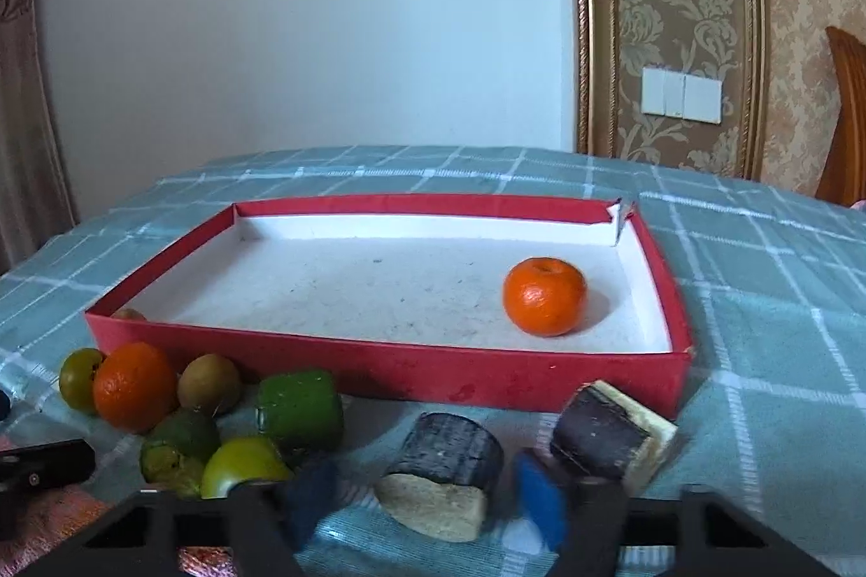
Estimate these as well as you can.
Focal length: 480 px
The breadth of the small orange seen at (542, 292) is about 0.042 metres.
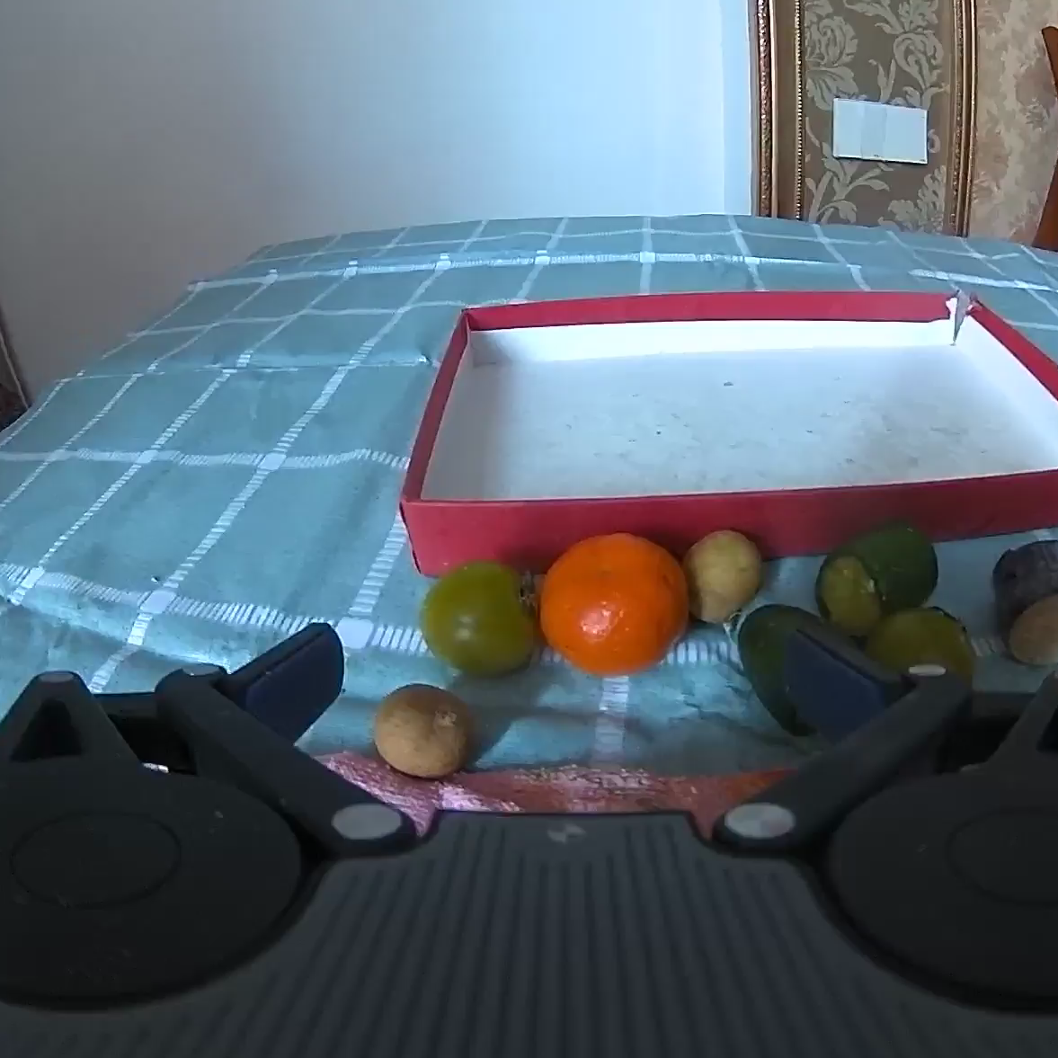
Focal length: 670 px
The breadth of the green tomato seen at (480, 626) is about 0.033 metres.
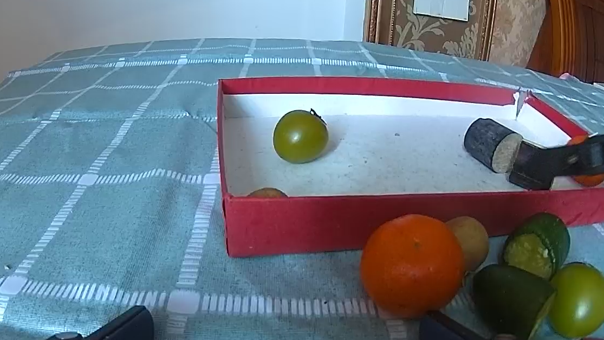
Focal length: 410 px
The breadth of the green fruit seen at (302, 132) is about 0.035 metres.
